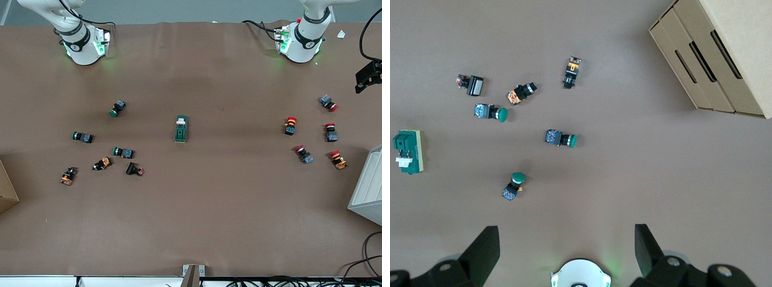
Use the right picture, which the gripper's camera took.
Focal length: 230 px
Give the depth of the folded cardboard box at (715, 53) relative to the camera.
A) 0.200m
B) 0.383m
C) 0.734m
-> B
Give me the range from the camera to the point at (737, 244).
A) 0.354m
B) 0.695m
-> B
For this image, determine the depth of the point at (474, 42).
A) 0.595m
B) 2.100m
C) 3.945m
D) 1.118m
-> A
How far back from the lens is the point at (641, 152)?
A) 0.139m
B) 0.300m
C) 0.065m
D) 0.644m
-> D
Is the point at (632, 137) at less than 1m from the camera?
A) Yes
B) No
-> A
